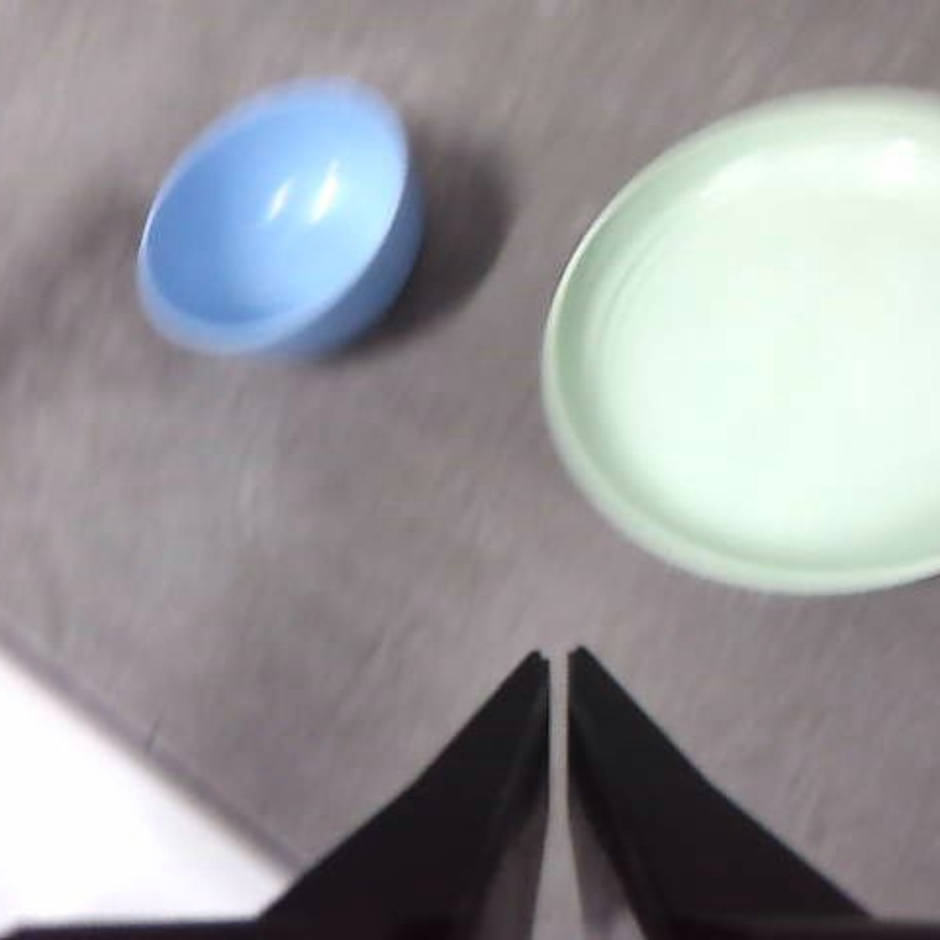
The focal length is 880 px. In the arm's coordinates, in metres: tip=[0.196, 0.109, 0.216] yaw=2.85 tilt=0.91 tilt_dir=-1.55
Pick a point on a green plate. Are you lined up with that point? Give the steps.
Green plate: at (845, 337)
Going straight down, the gripper lands at: (775, 822)
Error right in the picture ≈ 0.046 m
Error up in the picture ≈ 0.167 m
Picture right, in the arm's axes = (cos(yaw), sin(yaw)) = (cos(2.85), sin(2.85)) = (-0.958, 0.287)
Picture up, in the arm's axes = (-sin(yaw), cos(yaw)) = (-0.287, -0.958)
Move = error right * picture right + error up * picture up = 0.046 * (-0.958, 0.287) + 0.167 * (-0.287, -0.958) = (-0.092, -0.147) m
New position = tip + move = (0.196, 0.109) + (-0.092, -0.147) = (0.104, -0.038) m
Distance to move = sqrt((-0.092)^2 + (-0.147)^2) = 0.173 m
Lined up (within 0.02 m)? 0.173 >= 0.02, so no
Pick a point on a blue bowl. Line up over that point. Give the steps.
Blue bowl: at (279, 245)
Going straight down, the gripper lands at: (775, 822)
Error right in the picture ≈ -0.211 m
Error up in the picture ≈ 0.273 m
Picture right, in the arm's axes = (cos(yaw), sin(yaw)) = (cos(2.85), sin(2.85)) = (-0.958, 0.287)
Picture up, in the arm's axes = (-sin(yaw), cos(yaw)) = (-0.287, -0.958)
Move = error right * picture right + error up * picture up = -0.211 * (-0.958, 0.287) + 0.273 * (-0.287, -0.958) = (0.124, -0.322) m
New position = tip + move = (0.196, 0.109) + (0.124, -0.322) = (0.320, -0.213) m
Distance to move = sqrt(0.124^2 + (-0.322)^2) = 0.345 m
Lined up before moving (within 0.02 m)? 0.345 >= 0.02, so no
